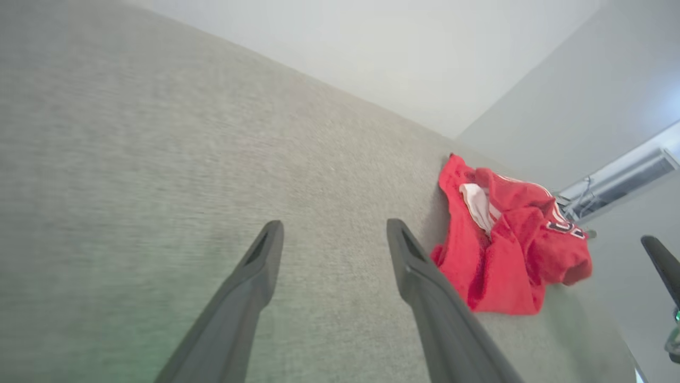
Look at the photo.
Which one's further back, point (x=353, y=183) or point (x=80, y=283)?
point (x=353, y=183)

Is point (x=583, y=48) more than 30 centimetres from where the picture was taken?
yes

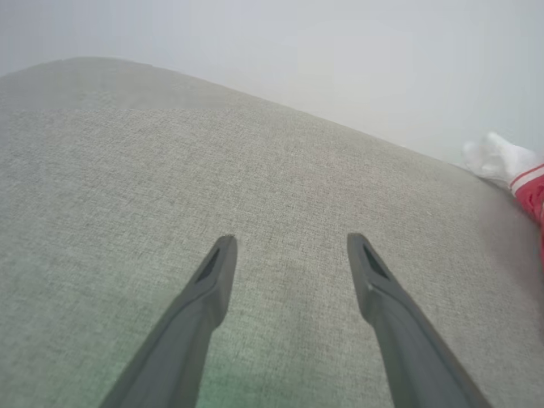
Which one's further back, point (x=332, y=23) or point (x=506, y=347)?
point (x=332, y=23)

Is point (x=205, y=54) more than 34 centimetres from where the picture was taken?
yes

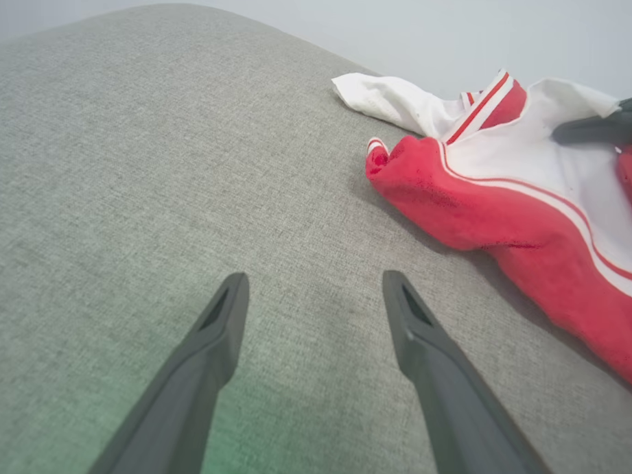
Which one's further back, point (x=256, y=68) or point (x=536, y=287)?
point (x=256, y=68)

Is point (x=156, y=337) more than 6.9 centimetres from where the picture was taken?
yes

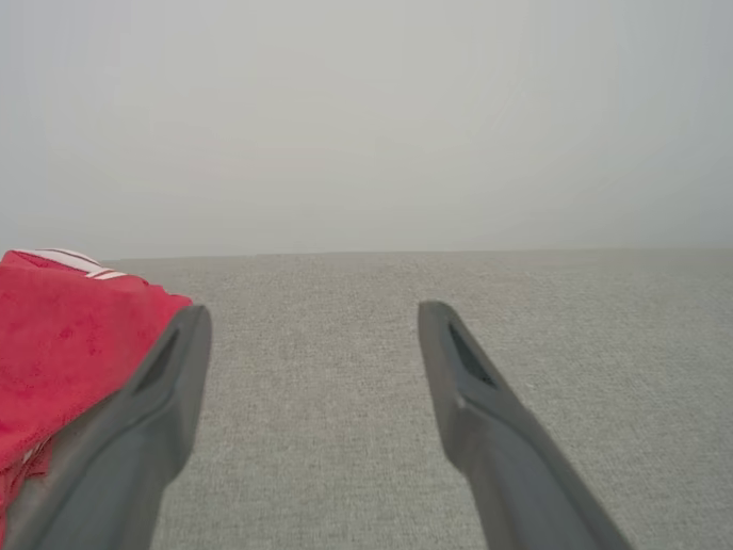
Which one's further back, point (x=475, y=197) or point (x=261, y=524)?
point (x=475, y=197)

Is point (x=46, y=201) more than 130 centimetres from where the picture was taken?
no

